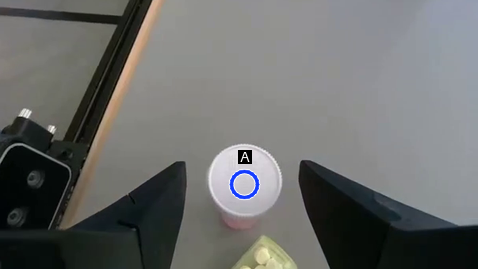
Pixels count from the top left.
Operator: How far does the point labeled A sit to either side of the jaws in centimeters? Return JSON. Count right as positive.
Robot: {"right_cm": -0.3}
